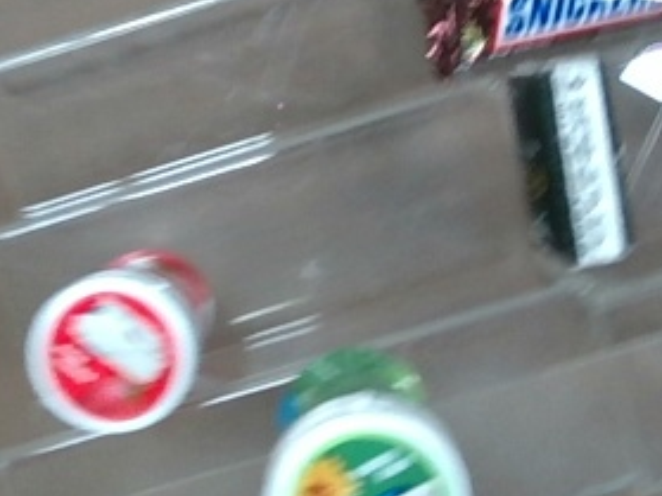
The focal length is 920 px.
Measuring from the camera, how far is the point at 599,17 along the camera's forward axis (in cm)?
42.4

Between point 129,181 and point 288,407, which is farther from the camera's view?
point 129,181

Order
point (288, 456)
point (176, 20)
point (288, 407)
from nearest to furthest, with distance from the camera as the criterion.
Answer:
point (288, 456)
point (288, 407)
point (176, 20)

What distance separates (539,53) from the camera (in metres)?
0.444

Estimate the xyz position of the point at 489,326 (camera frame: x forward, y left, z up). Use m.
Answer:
(0.342, -0.059, -0.029)

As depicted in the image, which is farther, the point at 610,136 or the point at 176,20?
the point at 176,20

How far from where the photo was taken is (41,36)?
0.465m

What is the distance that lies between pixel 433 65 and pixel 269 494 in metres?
0.247

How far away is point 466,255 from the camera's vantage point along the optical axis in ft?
1.583

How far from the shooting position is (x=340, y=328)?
484mm

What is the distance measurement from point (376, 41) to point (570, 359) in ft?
0.673

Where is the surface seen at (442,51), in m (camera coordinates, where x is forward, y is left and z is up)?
(0.434, -0.053, 0.094)

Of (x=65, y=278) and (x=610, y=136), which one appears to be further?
(x=65, y=278)

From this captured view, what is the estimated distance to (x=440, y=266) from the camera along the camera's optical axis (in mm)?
483

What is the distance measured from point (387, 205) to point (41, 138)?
0.184 m

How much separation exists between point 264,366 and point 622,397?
200mm

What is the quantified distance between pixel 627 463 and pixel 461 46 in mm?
202

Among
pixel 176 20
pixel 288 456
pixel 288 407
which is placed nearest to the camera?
pixel 288 456

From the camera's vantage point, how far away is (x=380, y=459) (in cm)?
25.3

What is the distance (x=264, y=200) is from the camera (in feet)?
1.564

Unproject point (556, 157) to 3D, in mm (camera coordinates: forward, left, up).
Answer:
(338, -83, 34)

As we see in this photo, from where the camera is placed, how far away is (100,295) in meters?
0.308
